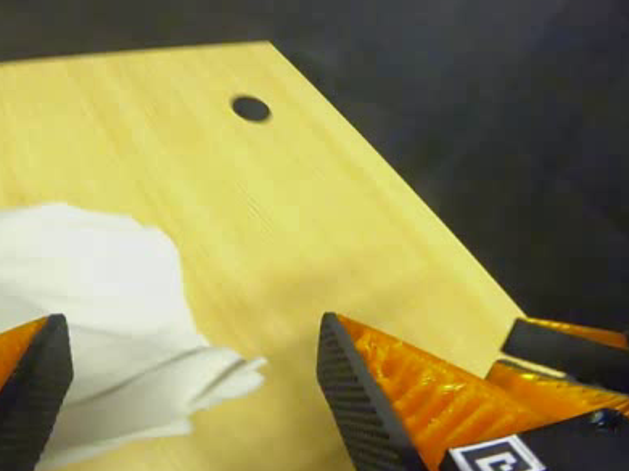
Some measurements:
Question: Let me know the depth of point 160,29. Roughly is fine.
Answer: 564 mm

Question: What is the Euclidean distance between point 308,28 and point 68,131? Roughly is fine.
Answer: 415 mm

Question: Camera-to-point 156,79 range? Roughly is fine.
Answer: 601 mm

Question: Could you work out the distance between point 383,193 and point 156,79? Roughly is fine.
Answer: 338 mm

